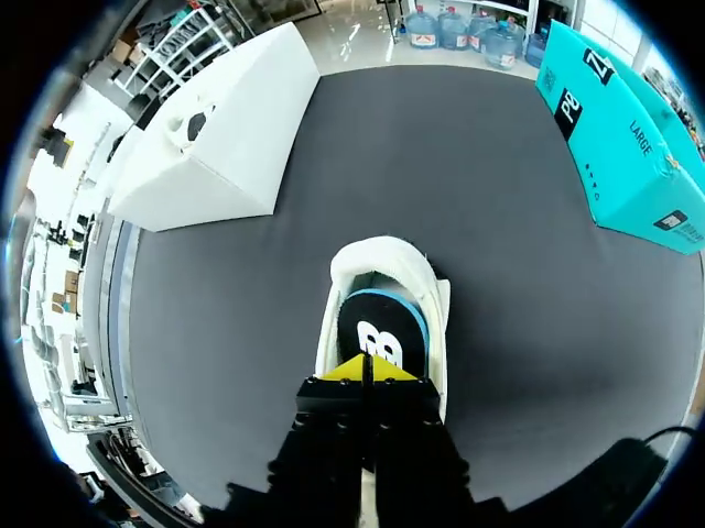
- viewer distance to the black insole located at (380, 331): 13 centimeters
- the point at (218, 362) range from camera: 24 centimeters
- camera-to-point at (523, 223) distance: 20 centimeters
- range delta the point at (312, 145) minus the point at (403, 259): 15 centimeters
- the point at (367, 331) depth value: 13 centimeters
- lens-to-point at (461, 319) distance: 19 centimeters
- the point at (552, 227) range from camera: 19 centimeters
